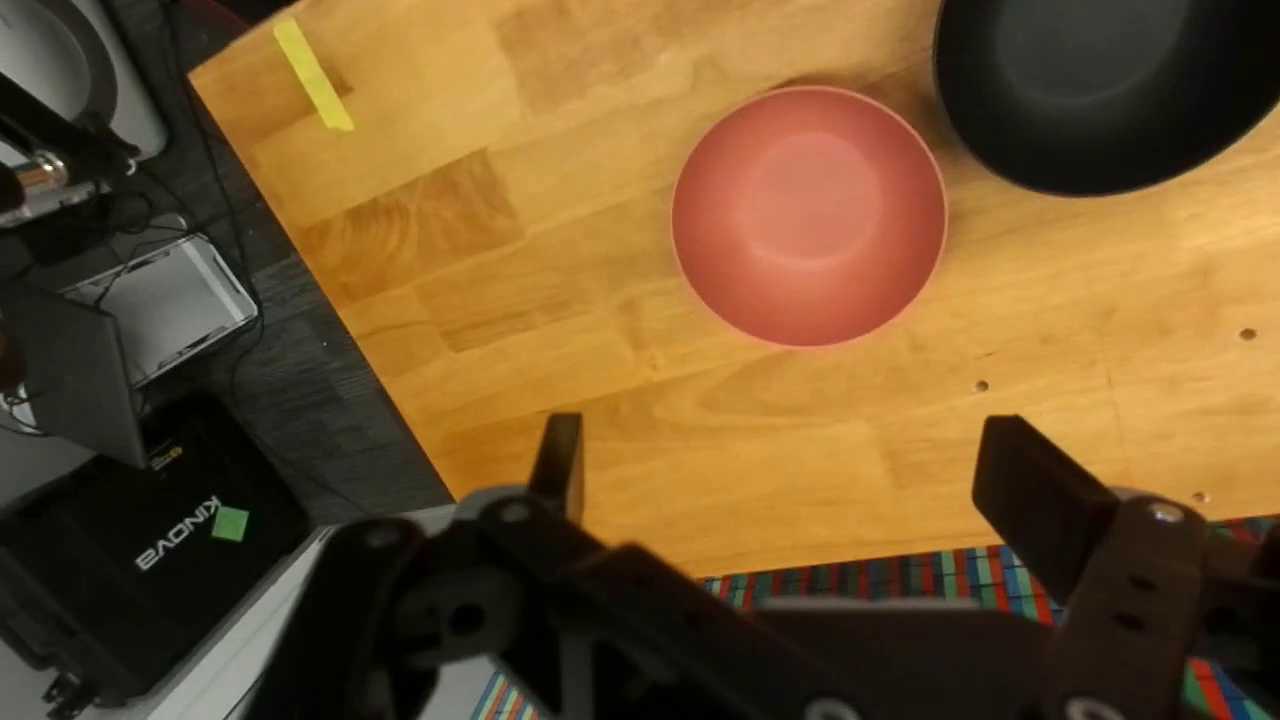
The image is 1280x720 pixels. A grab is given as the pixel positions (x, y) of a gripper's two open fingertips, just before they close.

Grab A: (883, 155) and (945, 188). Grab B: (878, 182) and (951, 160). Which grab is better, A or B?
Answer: B

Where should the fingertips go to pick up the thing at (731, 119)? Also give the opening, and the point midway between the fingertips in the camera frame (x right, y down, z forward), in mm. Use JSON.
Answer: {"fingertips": [[860, 228], [951, 253]], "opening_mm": 59, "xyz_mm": [171, -80, 478]}

